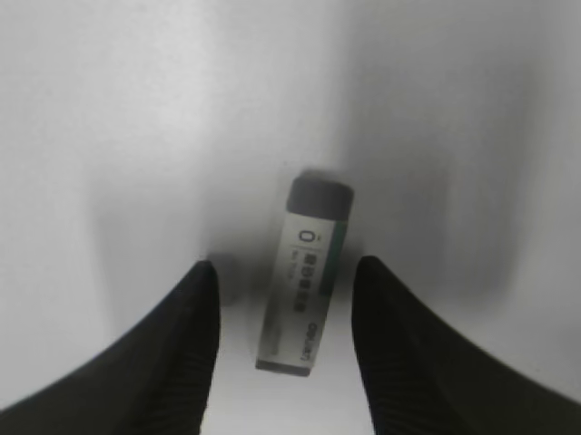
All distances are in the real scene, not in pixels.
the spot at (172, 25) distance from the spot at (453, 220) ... 0.08 metres
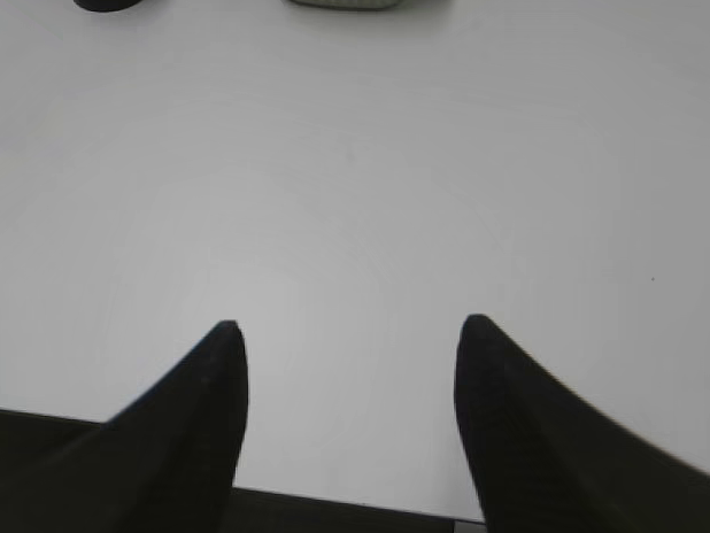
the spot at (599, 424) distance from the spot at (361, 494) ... 0.26 metres
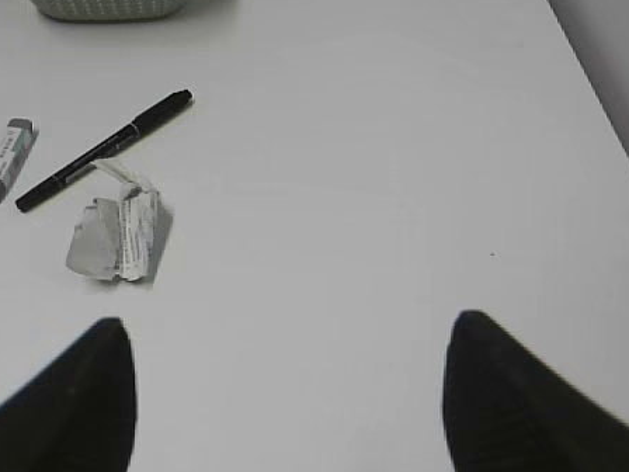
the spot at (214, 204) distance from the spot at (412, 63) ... 0.19 metres
